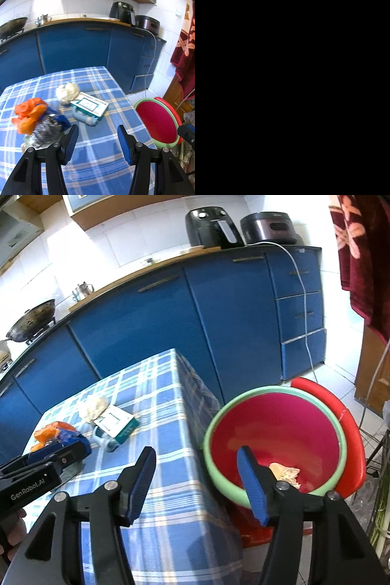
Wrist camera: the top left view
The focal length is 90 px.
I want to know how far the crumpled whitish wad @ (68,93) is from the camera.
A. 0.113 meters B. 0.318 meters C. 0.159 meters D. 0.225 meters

D. 0.225 meters

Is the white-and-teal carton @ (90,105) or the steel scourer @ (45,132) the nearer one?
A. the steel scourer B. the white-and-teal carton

A. the steel scourer

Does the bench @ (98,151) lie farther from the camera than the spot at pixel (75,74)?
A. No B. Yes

A. No

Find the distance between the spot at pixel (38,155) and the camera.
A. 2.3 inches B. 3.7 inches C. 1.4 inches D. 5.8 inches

A. 2.3 inches

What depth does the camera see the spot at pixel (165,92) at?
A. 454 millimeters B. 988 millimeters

B. 988 millimeters

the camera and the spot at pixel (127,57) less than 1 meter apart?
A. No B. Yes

B. Yes

